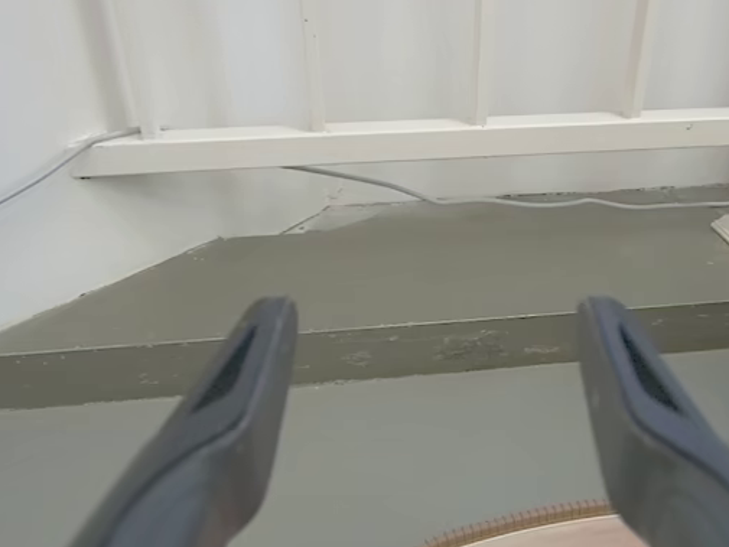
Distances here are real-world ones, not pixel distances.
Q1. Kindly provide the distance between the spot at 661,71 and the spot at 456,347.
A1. 58.2 centimeters

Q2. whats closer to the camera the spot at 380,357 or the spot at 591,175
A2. the spot at 380,357

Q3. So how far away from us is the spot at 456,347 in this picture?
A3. 82.9 centimeters

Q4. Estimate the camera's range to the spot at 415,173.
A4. 106.4 centimeters

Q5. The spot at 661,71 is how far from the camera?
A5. 106.7 centimeters

